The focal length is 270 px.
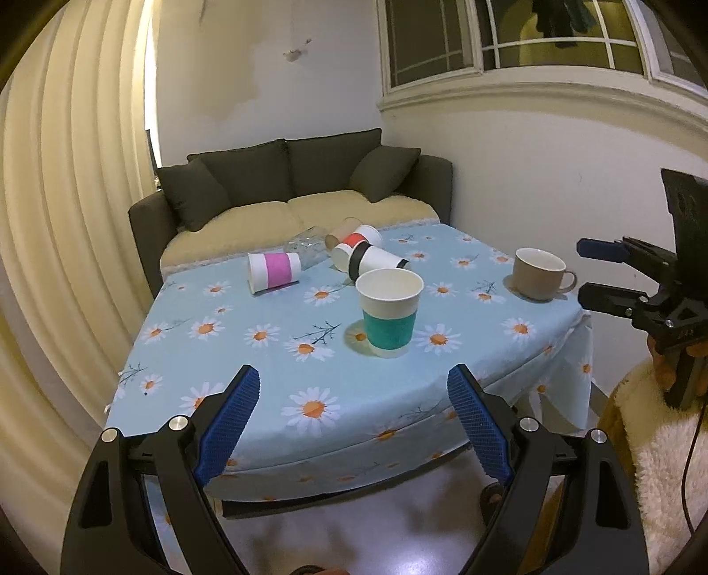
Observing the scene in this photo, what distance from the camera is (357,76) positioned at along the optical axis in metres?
1.264

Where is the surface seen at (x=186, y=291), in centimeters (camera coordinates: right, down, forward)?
(-35.7, -1.2, 49.8)

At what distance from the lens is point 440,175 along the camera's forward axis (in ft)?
3.425

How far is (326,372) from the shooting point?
0.309 meters

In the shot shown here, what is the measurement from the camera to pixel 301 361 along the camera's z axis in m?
0.325

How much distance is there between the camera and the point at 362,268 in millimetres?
448

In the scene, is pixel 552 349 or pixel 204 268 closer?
pixel 552 349

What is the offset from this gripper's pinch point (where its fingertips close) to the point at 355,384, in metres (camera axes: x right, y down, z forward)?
(0.001, 0.062, 0.161)

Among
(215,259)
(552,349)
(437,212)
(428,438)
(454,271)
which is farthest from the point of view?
(437,212)

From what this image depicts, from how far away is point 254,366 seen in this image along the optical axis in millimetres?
318

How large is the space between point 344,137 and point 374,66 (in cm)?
59.6

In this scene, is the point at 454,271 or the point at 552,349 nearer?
the point at 552,349

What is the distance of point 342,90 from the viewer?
4.232 ft

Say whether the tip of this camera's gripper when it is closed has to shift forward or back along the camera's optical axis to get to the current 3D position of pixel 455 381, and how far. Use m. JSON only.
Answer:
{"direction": "back", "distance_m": 0.023}

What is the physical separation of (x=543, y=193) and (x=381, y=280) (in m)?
0.726

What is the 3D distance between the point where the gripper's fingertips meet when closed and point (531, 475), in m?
0.094

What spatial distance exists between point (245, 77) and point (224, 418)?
171.1 cm

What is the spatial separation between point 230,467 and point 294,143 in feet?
4.811

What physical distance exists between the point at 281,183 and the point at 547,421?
1.476 meters

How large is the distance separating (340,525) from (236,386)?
1.886 feet

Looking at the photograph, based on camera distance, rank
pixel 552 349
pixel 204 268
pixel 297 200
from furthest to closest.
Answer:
pixel 297 200 → pixel 204 268 → pixel 552 349

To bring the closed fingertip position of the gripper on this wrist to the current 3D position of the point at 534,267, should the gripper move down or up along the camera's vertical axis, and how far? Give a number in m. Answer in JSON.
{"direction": "up", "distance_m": 0.082}

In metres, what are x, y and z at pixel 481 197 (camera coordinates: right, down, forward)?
(0.495, -0.389, 0.947)

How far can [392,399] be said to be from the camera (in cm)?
27.5

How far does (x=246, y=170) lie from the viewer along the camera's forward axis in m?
1.192

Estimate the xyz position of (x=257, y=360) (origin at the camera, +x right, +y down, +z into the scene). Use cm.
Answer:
(-12.5, 8.1, 32.7)

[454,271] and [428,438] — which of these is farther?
[454,271]
